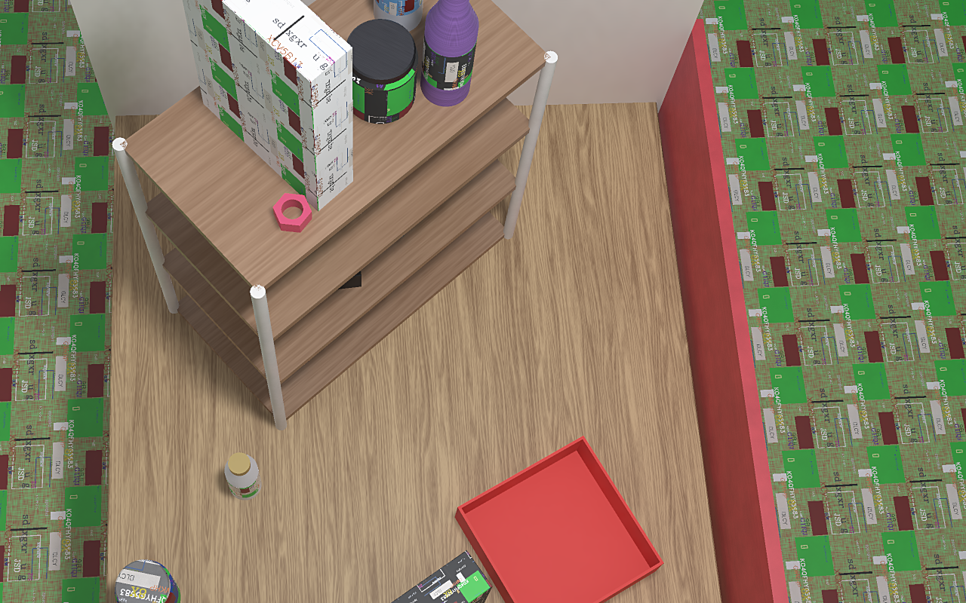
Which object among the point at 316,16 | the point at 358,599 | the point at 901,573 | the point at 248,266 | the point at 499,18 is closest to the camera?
the point at 316,16

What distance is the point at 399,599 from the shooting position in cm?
179.1

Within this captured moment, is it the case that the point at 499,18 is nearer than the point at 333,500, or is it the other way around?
the point at 499,18

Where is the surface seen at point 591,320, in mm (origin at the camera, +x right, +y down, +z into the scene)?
(167, 30, 2228)

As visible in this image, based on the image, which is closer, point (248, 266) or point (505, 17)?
point (248, 266)

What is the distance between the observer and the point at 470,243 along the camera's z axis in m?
2.245

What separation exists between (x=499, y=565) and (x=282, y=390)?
41.0 centimetres

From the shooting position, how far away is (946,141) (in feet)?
10.270

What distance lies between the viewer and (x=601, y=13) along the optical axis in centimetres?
210.8

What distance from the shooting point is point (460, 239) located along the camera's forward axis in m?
2.246

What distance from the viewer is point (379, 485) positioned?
2108mm

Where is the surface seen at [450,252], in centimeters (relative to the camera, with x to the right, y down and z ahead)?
(-5.1, -7.5, 223.6)

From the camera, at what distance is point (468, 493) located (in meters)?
2.115

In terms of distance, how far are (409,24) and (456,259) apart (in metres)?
0.558

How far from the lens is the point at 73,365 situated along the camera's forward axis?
2790 mm

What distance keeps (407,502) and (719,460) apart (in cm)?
46.0

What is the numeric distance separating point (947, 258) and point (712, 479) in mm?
1137
